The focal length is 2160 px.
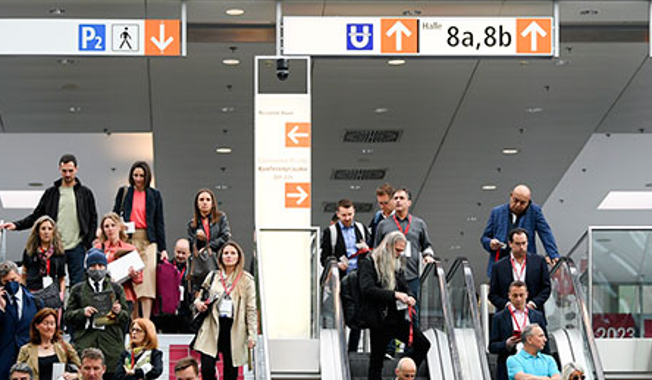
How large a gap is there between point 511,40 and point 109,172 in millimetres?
12666

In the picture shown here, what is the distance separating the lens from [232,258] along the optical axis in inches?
681

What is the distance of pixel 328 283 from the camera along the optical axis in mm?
21197

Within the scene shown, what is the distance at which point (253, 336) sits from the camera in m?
17.6

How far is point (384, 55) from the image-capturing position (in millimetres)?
23221

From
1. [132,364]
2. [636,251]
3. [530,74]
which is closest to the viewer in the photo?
[132,364]

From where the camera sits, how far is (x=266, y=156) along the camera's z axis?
23.6 m

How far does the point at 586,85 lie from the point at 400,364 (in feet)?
38.7

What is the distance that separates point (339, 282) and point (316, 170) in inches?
535

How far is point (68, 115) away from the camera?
2950 centimetres

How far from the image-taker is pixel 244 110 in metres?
28.9

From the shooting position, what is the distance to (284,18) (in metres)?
23.4

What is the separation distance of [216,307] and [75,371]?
2.07m

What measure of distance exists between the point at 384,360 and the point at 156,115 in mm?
11514

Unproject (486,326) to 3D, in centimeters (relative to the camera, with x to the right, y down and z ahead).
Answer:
(158, 134, 2116)

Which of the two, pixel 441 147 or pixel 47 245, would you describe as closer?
pixel 47 245

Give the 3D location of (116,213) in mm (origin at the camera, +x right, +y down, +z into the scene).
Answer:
(-1829, 205, 18957)

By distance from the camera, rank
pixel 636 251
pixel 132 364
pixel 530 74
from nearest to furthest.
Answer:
pixel 132 364 < pixel 636 251 < pixel 530 74

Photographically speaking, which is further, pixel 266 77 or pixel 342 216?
pixel 266 77

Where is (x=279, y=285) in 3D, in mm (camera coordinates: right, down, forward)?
(-464, 959, 21740)

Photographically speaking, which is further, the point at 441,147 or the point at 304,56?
the point at 441,147

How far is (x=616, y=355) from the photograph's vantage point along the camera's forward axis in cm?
2082

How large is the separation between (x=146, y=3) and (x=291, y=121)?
6.63 ft
